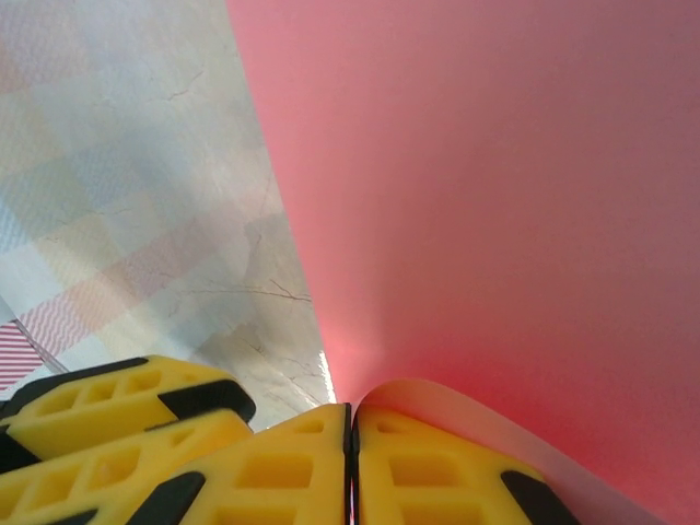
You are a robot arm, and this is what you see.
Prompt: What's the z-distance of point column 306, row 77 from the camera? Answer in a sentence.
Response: Along the camera's viewing axis, point column 306, row 77 is 7.0cm out.

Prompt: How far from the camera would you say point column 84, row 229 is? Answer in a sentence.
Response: The photo places point column 84, row 229 at a depth of 18.3cm.

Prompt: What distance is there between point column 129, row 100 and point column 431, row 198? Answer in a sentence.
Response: The actual distance between point column 129, row 100 and point column 431, row 198 is close to 8.3cm.

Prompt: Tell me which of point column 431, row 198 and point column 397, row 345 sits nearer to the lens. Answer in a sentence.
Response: Between point column 397, row 345 and point column 431, row 198, the nearer to the camera turns out to be point column 431, row 198.

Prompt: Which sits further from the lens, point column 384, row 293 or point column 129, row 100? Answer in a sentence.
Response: Between point column 129, row 100 and point column 384, row 293, the more distant from the lens is point column 129, row 100.

